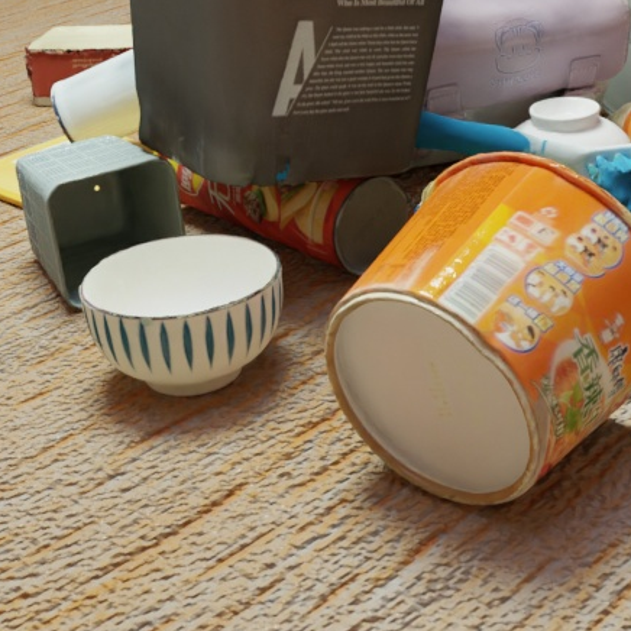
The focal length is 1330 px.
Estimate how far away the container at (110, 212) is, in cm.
92.0
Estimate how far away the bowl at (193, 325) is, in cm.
76.9
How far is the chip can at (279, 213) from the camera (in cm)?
94.5
